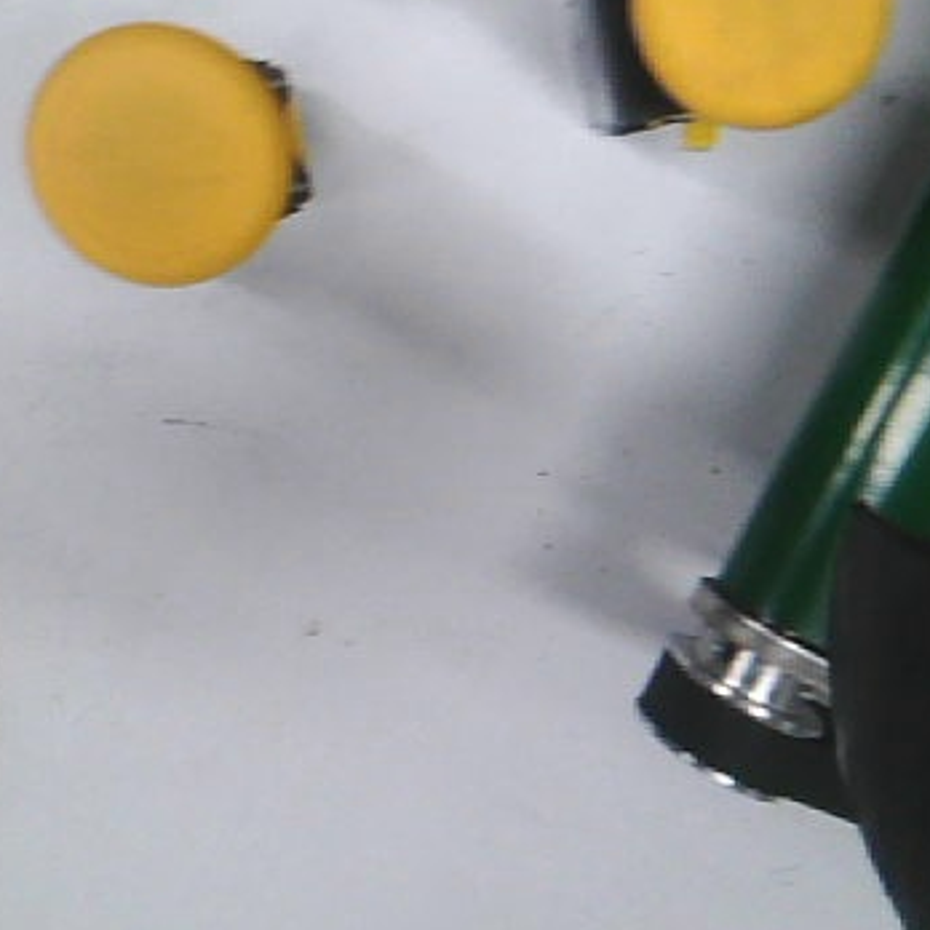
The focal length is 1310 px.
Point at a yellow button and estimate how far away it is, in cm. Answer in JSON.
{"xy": [161, 140], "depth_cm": 18.8}
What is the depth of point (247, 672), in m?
0.277
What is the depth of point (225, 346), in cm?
26.8
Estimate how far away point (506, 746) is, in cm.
28.3
